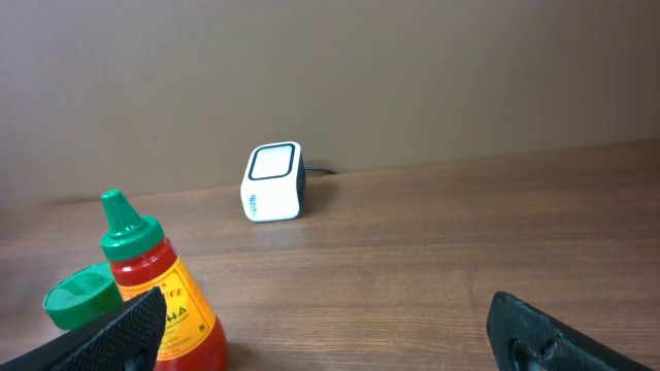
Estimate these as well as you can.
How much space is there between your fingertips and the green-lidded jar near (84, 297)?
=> approx 0.30 m
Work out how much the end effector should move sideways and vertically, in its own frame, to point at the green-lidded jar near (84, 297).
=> left 0.22 m / down 0.14 m
